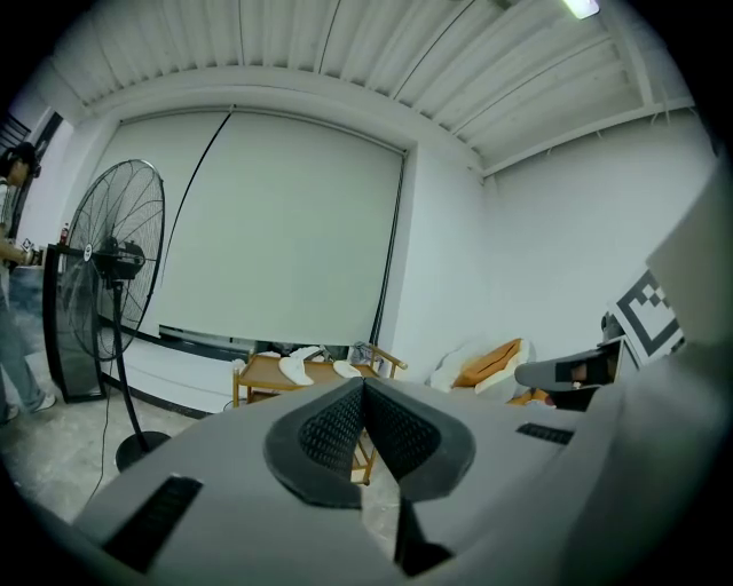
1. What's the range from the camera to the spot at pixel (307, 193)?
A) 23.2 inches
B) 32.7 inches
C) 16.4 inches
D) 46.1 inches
D)
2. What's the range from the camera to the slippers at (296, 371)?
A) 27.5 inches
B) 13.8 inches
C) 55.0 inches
A)
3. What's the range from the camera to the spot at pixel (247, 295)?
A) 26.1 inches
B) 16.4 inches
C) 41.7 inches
C)
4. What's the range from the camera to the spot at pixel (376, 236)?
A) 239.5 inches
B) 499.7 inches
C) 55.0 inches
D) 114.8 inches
C)
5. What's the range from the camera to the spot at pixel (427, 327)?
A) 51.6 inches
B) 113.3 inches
A)
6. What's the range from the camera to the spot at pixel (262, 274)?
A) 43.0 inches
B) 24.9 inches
A)
